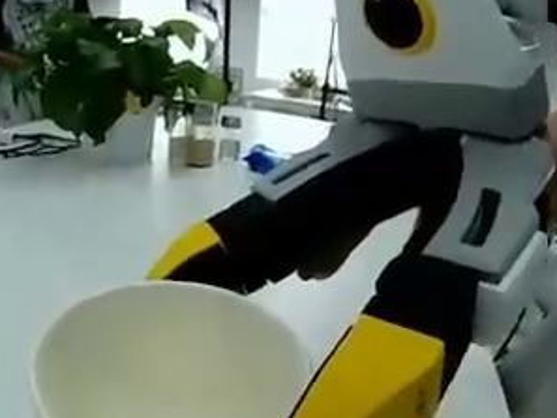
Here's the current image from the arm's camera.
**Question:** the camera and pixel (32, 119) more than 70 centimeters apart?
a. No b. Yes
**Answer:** b

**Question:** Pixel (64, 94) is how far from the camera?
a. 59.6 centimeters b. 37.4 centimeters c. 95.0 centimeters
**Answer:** a

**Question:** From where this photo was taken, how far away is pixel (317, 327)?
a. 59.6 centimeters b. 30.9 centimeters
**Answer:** b

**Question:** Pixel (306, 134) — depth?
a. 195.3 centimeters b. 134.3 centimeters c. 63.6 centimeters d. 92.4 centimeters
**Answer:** b

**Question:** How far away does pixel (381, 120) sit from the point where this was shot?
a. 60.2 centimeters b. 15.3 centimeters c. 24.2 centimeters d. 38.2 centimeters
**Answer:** b

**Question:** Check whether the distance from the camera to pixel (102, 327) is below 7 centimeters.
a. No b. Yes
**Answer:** a

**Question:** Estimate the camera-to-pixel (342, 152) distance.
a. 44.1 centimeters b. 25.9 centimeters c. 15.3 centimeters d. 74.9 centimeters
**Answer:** c

